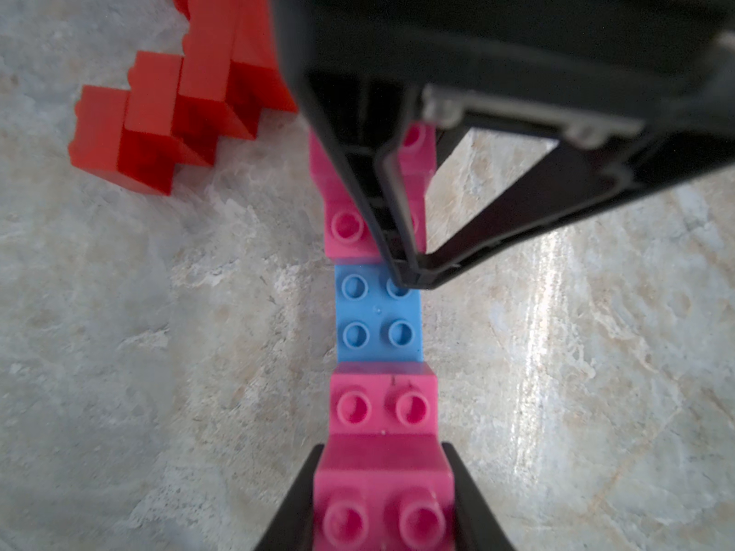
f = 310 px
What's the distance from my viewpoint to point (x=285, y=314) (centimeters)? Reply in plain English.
Along the camera's viewing axis, point (x=285, y=314) is 15.4 centimeters out.

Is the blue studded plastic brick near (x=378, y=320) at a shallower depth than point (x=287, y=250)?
Yes

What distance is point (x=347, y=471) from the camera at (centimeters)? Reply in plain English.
Point (x=347, y=471) appears at a camera distance of 7.1 centimeters.

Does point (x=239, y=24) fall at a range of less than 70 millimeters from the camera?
No

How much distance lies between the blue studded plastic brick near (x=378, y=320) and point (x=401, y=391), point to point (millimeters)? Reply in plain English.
Point (x=401, y=391) lies at a distance from the blue studded plastic brick near (x=378, y=320) of about 28 millimeters.

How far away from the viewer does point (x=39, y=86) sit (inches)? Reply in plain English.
In this image, the depth of point (x=39, y=86) is roughly 6.6 inches.

